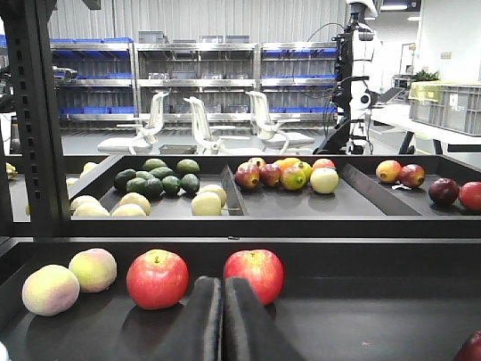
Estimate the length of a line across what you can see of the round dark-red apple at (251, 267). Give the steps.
True size ≈ 9.5 cm
Endpoints: (232, 254), (282, 288)
Size in the image = √((282 − 232)² + (288 − 254)²) = 60 px
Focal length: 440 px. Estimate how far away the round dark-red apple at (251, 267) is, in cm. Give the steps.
Depth = focal length × true size ÷ size in the image = 440 × 9.5 ÷ 60 = 69.7 cm
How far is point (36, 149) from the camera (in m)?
0.794
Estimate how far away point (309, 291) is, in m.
0.768
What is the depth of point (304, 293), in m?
0.761
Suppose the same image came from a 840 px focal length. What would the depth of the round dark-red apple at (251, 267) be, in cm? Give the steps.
Depth = focal length × true size ÷ size in the image = 840 × 9.5 ÷ 60 = 133.0 cm
